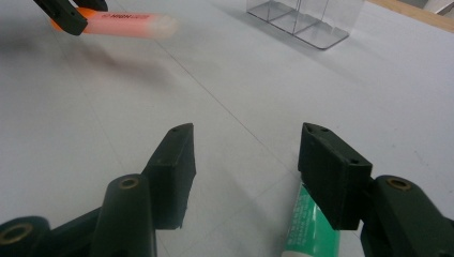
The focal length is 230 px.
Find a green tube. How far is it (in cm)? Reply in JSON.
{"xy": [313, 238], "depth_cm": 11.0}
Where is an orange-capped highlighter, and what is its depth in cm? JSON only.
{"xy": [123, 24], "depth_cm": 18.9}
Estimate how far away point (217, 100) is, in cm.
20.4
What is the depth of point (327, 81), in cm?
22.0
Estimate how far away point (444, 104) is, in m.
0.203
